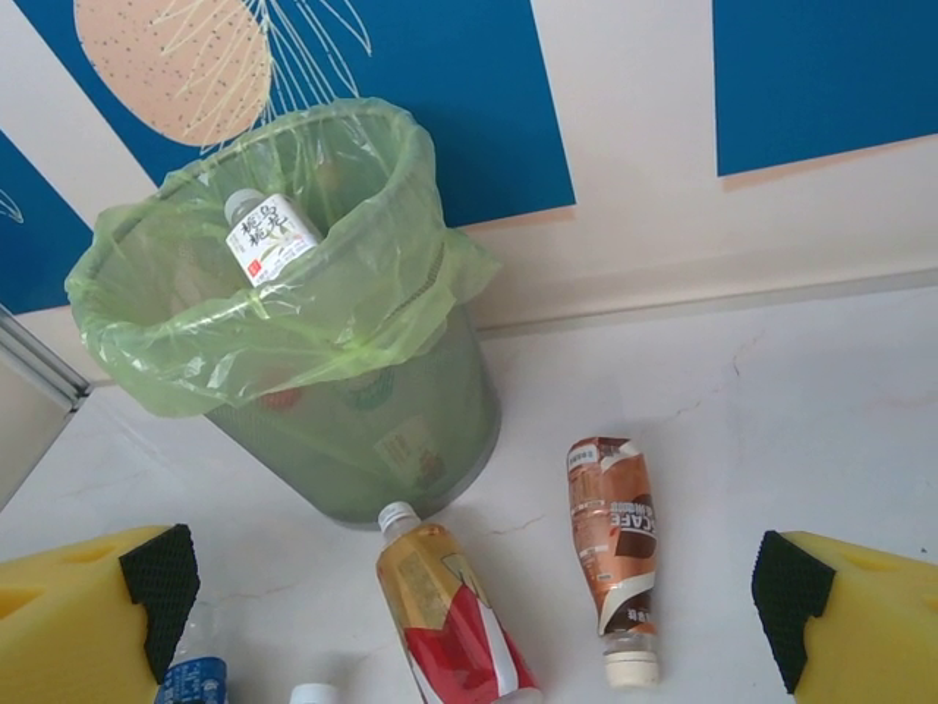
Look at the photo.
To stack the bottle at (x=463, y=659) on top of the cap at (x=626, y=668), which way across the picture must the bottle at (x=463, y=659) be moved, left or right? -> right
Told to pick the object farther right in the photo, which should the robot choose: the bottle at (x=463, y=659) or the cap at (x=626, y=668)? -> the cap
